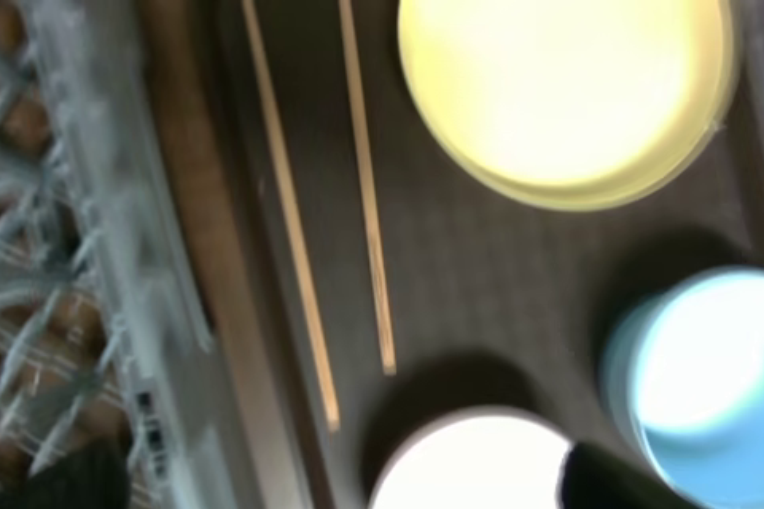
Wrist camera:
[request] To push the light-blue bowl seen at column 723, row 352 off the nearer of the photo's left and right edges, which side of it do I poke, left or right?
[reply] left
[request] To turn away from the round yellow plate seen at column 572, row 89, should the wrist camera pan right or left?
[reply] left
